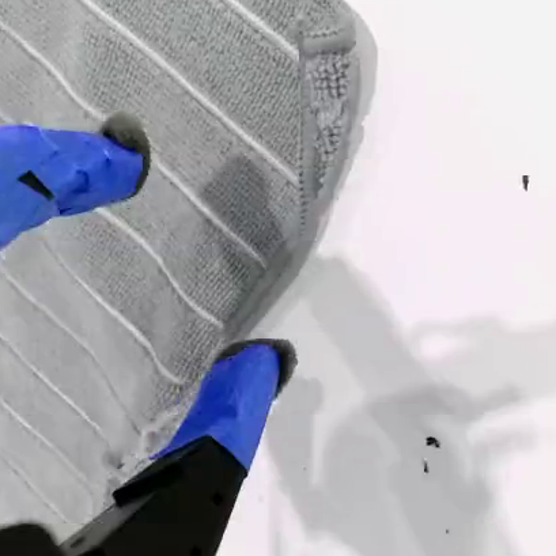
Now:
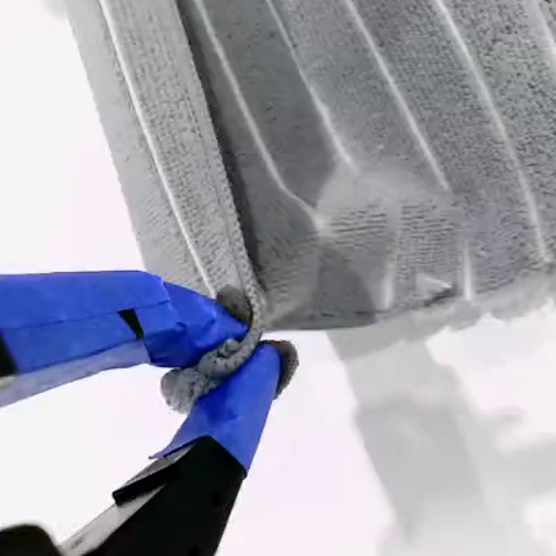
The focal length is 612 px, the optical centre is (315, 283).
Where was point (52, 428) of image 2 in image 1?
out of view
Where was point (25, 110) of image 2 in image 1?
out of view
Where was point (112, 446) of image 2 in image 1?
out of view
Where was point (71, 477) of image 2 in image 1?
out of view
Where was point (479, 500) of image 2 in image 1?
out of view
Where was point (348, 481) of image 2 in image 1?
out of view
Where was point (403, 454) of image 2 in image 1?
out of view
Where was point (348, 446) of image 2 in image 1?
out of view
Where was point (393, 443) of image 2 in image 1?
out of view
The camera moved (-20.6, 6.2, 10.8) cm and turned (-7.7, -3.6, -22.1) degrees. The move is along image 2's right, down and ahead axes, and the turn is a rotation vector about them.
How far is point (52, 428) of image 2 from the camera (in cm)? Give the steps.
In image 1: out of view, so can't triangulate
Estimated depth ≈ 32.9 cm
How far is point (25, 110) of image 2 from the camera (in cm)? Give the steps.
In image 1: out of view, so can't triangulate
Estimated depth ≈ 33.9 cm
